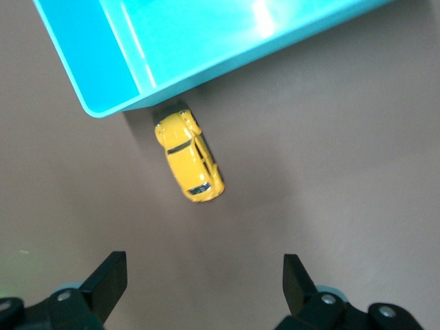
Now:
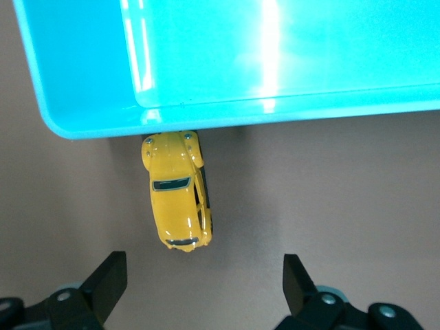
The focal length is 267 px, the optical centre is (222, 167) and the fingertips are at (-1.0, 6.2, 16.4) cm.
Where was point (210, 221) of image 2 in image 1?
[218, 172]
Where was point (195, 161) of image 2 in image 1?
[194, 130]
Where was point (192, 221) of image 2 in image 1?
[204, 175]
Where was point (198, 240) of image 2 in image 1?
[211, 186]
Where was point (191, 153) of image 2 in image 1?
[189, 123]
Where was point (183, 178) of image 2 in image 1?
[187, 141]
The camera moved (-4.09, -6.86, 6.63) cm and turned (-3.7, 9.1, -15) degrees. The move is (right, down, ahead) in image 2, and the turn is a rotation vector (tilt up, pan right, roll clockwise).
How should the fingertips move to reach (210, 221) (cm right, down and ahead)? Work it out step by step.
Match in image 1: (218, 172)
Lens distortion: small
Without the rotation = (218, 172) rotated by (3.7, -9.1, 15) degrees = (177, 148)
Parallax in y = 148 - 221 = -73 px
Pixels from centre = 148 - 167 = -19 px
Depth = (focal length * move down - pixels from centre * move ahead) / parallax = (267 * (-6.86) - (-19) * 6.63) / (-73) = (-1831.62 - (-125.97)) / (-73) = -1705.65 / (-73) = 23.4 cm
Right of the camera = (x - centre x) * depth / focal length = (210 - 222) * 23.4 / 267 = -1.1 cm
Down from the camera = (y - centre y) * depth / focal length = (221 - 167) * 23.4 / 267 = 4.7 cm
Offset = (right, down, depth) - fingertips = (-1.1, 4.7, 23.4) - (-1.0, 6.2, 16.4) = (-0.1, -1.5, 7.0) cm
Would the fingertips close on that exact spot? no
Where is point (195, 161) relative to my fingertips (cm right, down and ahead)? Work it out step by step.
Match in image 1: (194, 130)
Lens distortion: small
Without the rotation = (194, 130) rotated by (3.7, -9.1, 15) degrees = (163, 99)
Parallax in y = 99 - 161 = -62 px
Pixels from centre = 99 - 167 = -68 px
Depth = (focal length * move down - pixels from centre * move ahead) / parallax = (267 * (-6.86) - (-68) * 6.63) / (-62) = (-1831.62 - (-450.84)) / (-62) = -1380.78 / (-62) = 22.3 cm
Right of the camera = (x - centre x) * depth / focal length = (195 - 222) * 22.3 / 267 = -2.3 cm
Down from the camera = (y - centre y) * depth / focal length = (161 - 167) * 22.3 / 267 = -0.5 cm
Offset = (right, down, depth) - fingertips = (-2.3, -0.5, 22.3) - (-1.0, 6.2, 16.4) = (-1.3, -6.7, 5.9) cm
Would the fingertips close on that exact spot? no
